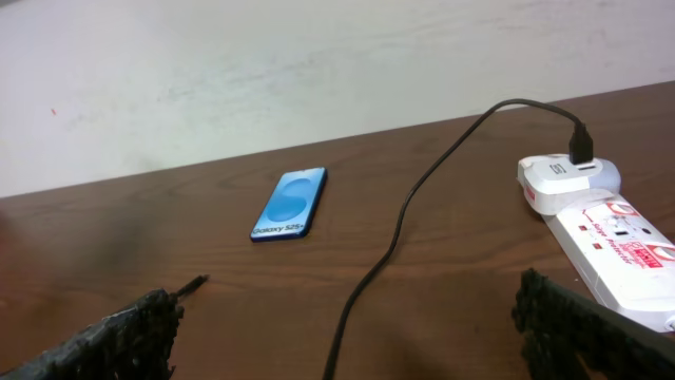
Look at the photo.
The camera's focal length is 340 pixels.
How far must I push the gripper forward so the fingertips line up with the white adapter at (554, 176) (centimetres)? 20.1 cm
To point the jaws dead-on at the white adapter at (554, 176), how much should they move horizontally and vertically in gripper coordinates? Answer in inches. 7.4 in right, 1.6 in down
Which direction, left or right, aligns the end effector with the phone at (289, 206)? left
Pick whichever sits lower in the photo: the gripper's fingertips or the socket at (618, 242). the gripper's fingertips
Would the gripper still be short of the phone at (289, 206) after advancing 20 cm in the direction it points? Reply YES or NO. YES
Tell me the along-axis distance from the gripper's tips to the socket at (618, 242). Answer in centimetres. 14.3 cm
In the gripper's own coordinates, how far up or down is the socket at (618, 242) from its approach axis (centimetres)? 7.0 cm down
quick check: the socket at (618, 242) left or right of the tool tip right
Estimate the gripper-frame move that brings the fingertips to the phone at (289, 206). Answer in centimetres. 6.1 cm left, 13.6 cm down, 32.5 cm forward
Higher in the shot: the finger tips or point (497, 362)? the finger tips
